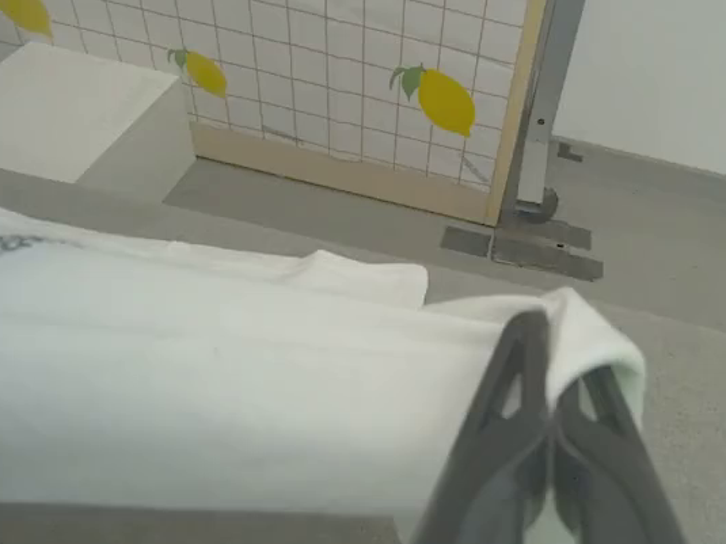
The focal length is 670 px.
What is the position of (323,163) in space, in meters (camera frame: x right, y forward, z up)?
(-0.055, 1.050, 0.164)

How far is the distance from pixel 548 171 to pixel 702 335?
0.738 m

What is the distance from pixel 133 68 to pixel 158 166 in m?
0.140

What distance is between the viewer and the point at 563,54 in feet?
3.176

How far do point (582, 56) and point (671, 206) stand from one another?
12.77 inches

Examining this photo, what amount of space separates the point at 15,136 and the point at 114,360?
885mm

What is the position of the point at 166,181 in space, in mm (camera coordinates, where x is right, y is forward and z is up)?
(-277, 1060, 133)

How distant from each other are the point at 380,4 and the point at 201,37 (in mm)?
262

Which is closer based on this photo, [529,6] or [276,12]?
[529,6]

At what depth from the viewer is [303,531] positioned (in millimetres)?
335

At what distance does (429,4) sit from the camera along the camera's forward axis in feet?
2.683

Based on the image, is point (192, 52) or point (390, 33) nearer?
point (390, 33)

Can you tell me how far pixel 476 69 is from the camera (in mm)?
857

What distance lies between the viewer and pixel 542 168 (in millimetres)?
1033

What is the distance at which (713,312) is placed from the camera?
93.3 centimetres

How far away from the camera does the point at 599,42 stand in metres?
0.956

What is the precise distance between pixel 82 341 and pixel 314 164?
94.1 centimetres

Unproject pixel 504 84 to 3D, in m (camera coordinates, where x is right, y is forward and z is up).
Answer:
(0.183, 0.858, 0.247)

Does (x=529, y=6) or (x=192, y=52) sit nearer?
(x=529, y=6)

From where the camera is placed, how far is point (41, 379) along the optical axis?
0.133 metres

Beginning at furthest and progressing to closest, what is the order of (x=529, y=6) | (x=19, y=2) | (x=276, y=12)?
(x=19, y=2) → (x=276, y=12) → (x=529, y=6)

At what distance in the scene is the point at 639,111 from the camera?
1012mm

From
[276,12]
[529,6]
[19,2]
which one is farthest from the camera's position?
[19,2]
